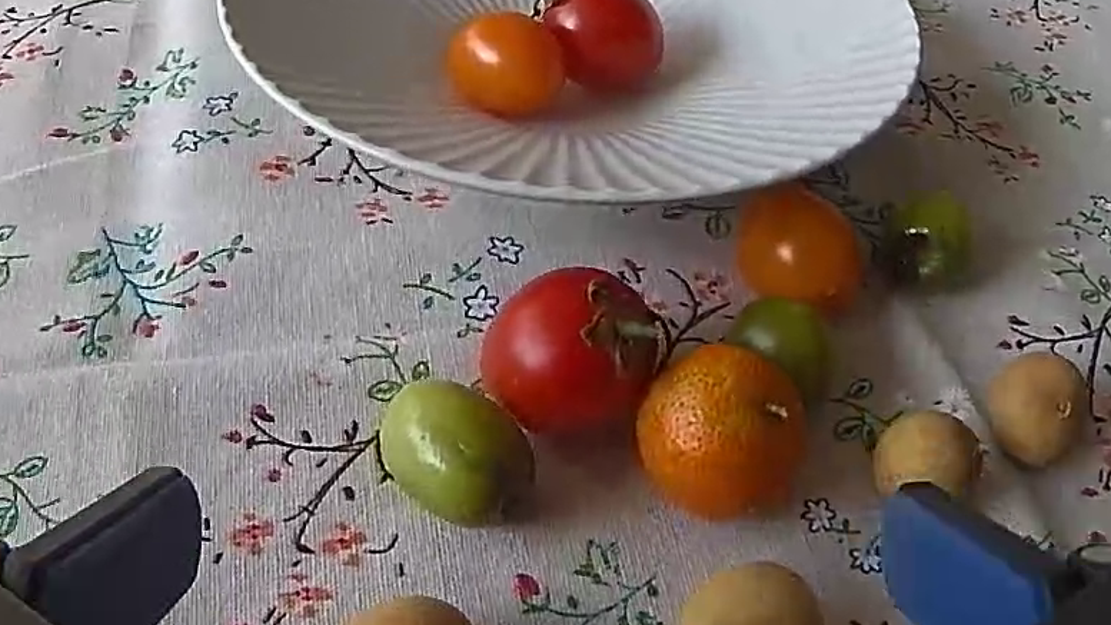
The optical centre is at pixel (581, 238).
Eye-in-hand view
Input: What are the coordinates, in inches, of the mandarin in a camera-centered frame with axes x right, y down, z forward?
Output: [1.2, 1.3, 6.9]
